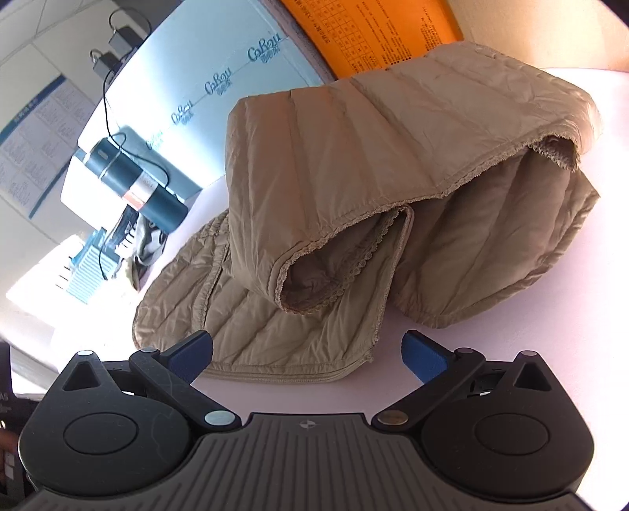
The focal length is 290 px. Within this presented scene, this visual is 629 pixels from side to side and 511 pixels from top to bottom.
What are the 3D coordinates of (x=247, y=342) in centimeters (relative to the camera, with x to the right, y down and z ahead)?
(-4.2, 5.9, 20.6)

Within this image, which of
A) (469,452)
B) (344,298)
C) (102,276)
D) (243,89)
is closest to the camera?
(469,452)

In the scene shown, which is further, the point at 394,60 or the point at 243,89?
the point at 243,89

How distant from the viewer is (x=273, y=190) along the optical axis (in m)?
0.170

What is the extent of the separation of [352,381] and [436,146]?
147 mm

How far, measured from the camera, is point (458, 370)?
2.91 inches

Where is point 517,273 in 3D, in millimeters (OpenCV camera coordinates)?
(108, 6, 122)

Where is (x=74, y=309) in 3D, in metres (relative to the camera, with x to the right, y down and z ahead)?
(-0.762, 0.159, 0.737)

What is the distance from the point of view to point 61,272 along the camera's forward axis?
5.588 feet

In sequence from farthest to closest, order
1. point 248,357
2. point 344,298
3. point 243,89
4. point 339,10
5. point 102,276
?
point 102,276
point 243,89
point 339,10
point 248,357
point 344,298

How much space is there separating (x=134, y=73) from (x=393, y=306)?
49.7 centimetres

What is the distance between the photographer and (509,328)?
0.409 ft

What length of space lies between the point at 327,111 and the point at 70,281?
85.7 centimetres

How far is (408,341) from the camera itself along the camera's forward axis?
111 mm

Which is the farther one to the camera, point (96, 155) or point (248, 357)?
point (96, 155)

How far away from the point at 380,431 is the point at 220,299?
0.744 feet

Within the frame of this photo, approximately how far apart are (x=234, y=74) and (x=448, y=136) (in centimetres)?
33.5

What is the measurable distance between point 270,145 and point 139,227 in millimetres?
501

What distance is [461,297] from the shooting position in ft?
0.449

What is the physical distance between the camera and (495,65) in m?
0.153

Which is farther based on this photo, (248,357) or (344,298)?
(248,357)

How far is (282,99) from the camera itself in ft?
0.727

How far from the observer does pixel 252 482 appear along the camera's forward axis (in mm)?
38
